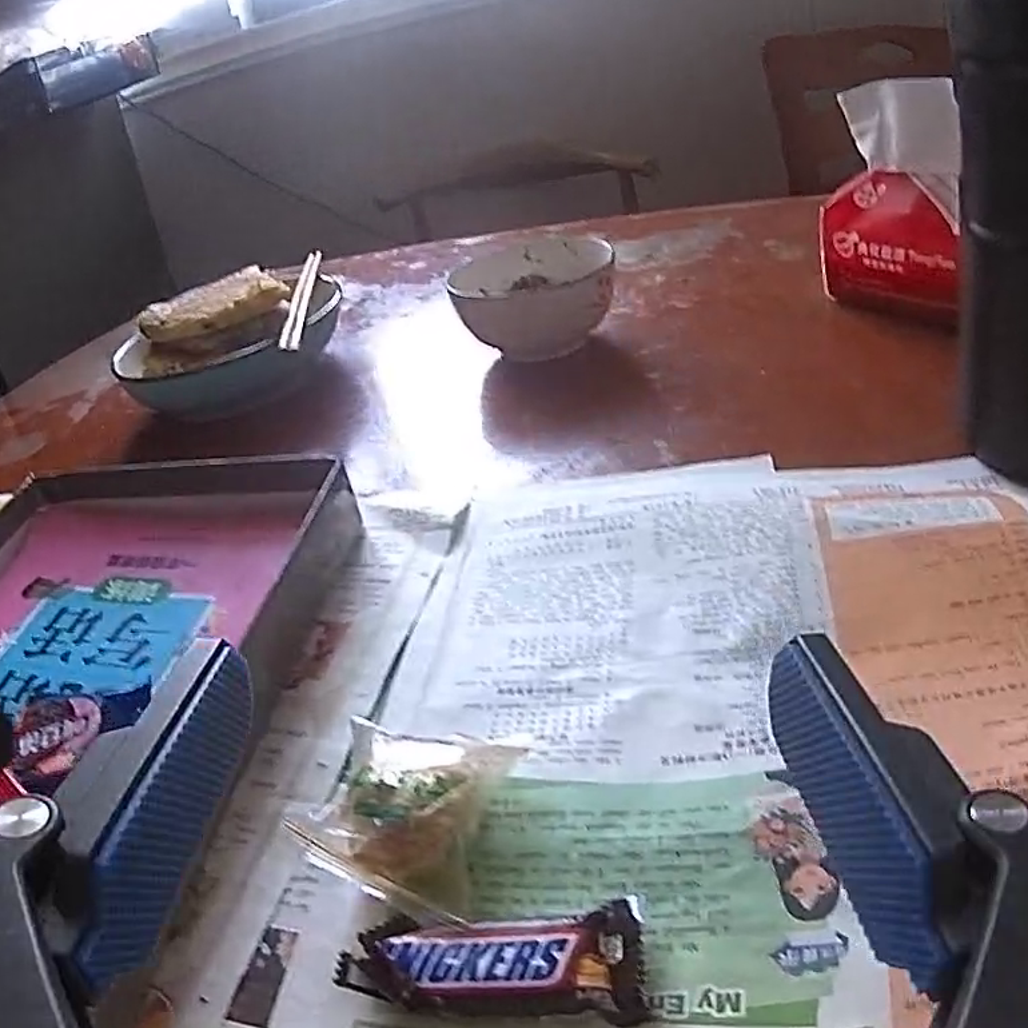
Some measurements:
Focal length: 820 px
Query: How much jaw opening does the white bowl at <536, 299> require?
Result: 3.9 in
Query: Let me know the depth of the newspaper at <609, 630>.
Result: 12.1 in
